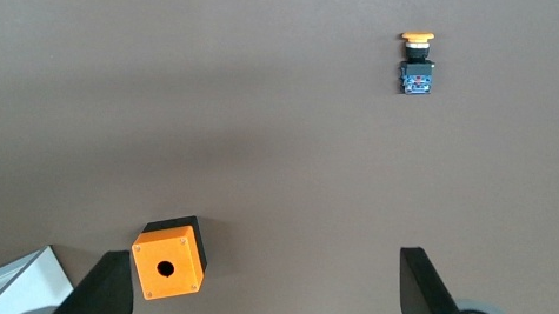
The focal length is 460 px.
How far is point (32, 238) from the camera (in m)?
0.631
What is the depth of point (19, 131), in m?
0.606
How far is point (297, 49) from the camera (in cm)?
58.9
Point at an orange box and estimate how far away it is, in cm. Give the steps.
Location: (168, 248)
Edges: (163, 221), (175, 295)
Span in pixels = √((175 - 163)² + (295 - 221)²) = 75 px
True span ≈ 9.5 cm
Depth = focal length × true span / span in pixels = 460 × 9.5 / 75 = 58.3 cm
